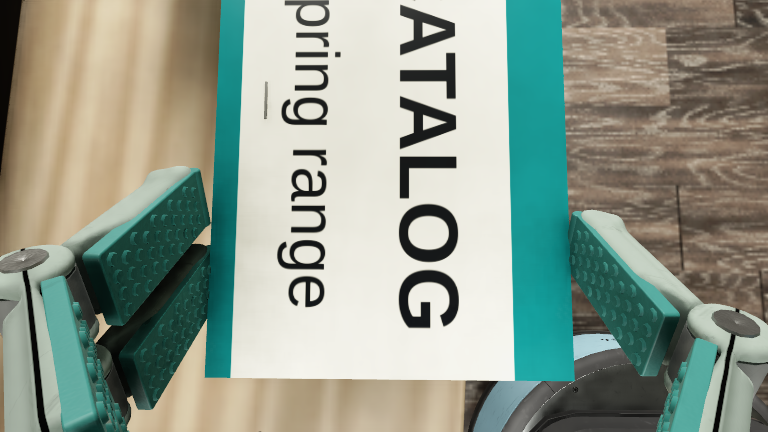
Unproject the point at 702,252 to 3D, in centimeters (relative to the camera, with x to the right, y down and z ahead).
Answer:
(68.0, 7.8, 93.7)

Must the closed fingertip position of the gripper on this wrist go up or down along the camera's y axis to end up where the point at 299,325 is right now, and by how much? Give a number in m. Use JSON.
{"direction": "down", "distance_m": 0.025}

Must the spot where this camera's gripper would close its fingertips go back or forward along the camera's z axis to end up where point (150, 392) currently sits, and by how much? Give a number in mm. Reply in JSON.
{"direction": "back", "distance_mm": 29}

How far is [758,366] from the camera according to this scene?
3.19 inches

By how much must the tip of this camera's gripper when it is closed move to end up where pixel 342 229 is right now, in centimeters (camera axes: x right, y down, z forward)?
(-1.4, -0.4, 0.3)

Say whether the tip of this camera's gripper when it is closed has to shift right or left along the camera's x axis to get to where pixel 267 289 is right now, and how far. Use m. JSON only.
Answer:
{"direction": "left", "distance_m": 0.037}

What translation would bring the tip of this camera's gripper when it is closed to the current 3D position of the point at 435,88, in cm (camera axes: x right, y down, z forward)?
(1.5, -4.9, 0.7)

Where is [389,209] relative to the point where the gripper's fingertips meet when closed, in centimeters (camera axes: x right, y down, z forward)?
(0.0, -1.0, 0.3)

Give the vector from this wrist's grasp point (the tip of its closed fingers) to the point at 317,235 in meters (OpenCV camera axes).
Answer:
(-0.022, -0.002, 0.003)

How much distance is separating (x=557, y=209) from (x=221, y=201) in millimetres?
104

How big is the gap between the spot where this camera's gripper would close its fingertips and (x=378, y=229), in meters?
0.006

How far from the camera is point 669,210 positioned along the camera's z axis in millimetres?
948

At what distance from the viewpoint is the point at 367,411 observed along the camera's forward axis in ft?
0.60

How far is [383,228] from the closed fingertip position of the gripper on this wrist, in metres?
0.005

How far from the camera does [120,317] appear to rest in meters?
0.09

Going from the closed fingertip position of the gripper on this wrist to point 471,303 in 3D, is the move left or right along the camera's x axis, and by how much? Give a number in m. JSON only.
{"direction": "right", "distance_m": 0.025}

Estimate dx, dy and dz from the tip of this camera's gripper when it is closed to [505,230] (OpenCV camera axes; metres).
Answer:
(0.036, -0.004, 0.002)

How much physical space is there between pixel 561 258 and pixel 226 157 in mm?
108

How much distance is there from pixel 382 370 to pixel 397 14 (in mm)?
112

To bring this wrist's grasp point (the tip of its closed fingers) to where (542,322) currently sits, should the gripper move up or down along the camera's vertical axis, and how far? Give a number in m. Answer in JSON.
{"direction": "down", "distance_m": 0.024}
